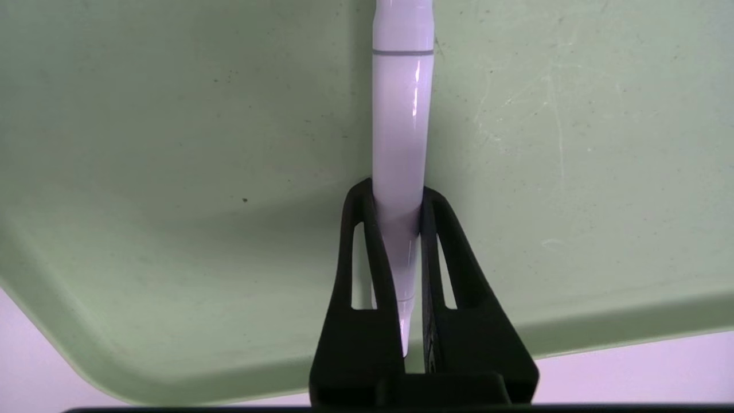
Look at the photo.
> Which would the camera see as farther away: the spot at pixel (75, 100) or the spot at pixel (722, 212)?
the spot at pixel (722, 212)
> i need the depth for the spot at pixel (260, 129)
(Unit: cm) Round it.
roughly 11 cm
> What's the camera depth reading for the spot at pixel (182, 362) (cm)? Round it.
roughly 16 cm
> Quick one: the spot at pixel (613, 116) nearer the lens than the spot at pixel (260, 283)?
yes
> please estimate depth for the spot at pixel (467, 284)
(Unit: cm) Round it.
roughly 11 cm
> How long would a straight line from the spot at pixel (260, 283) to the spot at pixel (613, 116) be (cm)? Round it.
roughly 13 cm
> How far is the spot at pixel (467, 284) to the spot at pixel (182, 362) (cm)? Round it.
roughly 13 cm
